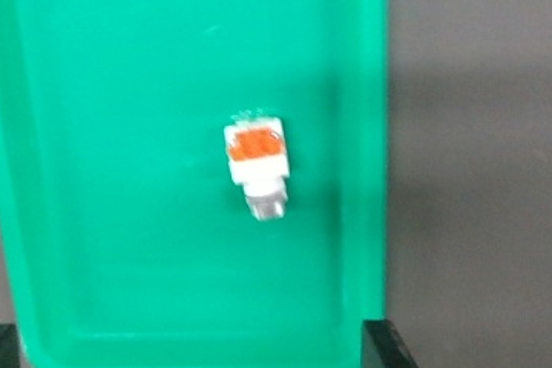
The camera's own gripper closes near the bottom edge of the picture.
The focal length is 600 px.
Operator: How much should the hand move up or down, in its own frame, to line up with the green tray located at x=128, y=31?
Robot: Up 112 mm
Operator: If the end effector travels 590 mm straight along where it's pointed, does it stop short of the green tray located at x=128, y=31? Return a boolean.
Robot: False
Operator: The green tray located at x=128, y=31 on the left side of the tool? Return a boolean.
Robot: True
